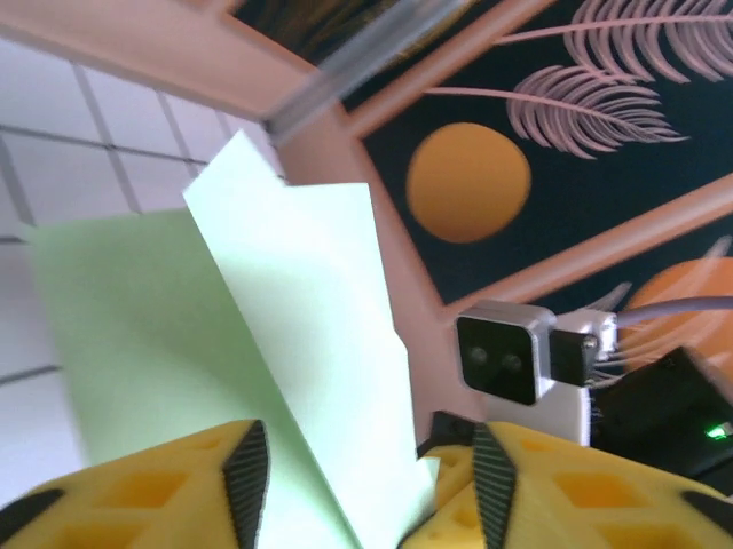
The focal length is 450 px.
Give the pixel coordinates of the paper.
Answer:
(286,343)

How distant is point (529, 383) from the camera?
0.669 ft

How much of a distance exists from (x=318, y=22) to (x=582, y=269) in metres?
0.497

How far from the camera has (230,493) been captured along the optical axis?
72 millimetres

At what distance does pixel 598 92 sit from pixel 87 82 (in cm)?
61.0

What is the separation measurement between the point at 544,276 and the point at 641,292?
0.123 metres

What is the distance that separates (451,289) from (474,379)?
1.584 ft

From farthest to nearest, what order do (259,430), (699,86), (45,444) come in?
(699,86), (45,444), (259,430)

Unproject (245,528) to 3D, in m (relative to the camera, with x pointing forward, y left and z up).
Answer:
(0.080, 0.021, -0.045)

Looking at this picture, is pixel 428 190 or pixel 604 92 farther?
pixel 428 190

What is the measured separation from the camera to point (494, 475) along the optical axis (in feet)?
0.267

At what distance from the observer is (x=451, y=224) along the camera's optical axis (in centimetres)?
69.4

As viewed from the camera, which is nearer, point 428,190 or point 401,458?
point 401,458

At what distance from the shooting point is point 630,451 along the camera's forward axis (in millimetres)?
239

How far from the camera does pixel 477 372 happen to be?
0.736 feet

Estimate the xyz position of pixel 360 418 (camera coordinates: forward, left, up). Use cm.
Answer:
(13.7, 0.1, -4.3)

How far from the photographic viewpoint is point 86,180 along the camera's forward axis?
1.317 feet

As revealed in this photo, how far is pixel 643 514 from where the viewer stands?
2.28 inches
